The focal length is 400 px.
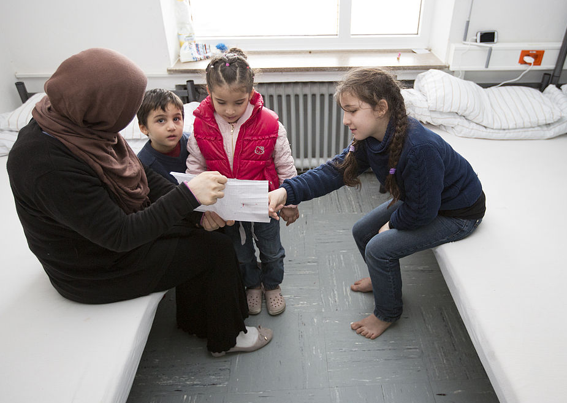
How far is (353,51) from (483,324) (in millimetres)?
2094

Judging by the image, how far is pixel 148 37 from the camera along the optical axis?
7.93ft

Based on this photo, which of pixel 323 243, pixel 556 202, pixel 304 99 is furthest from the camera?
pixel 304 99

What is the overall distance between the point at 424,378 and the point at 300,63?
1.86 meters

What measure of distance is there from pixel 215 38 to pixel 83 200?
2.00m

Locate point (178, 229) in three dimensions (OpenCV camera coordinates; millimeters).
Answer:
(-364, 96, 1401)

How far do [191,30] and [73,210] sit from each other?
1910 mm

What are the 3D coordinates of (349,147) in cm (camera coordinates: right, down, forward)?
(25, -21, 157)

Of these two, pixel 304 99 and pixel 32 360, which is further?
pixel 304 99

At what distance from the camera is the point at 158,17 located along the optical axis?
236 centimetres

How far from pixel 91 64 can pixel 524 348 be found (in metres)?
1.36

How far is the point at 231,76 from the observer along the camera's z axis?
1.36m

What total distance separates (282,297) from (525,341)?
3.10 ft

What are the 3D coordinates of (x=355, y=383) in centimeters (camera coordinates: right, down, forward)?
(26, 66, 146)

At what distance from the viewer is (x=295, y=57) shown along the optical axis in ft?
8.69

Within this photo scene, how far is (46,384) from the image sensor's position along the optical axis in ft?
3.33

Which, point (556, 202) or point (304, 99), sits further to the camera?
point (304, 99)

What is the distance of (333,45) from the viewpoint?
2750 millimetres

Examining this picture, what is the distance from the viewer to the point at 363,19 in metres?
2.71

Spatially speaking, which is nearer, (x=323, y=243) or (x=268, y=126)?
(x=268, y=126)

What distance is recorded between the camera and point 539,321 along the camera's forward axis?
118 cm

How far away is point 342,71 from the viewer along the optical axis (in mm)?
2446

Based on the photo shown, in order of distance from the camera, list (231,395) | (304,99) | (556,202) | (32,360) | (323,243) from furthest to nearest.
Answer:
(304,99), (323,243), (556,202), (231,395), (32,360)
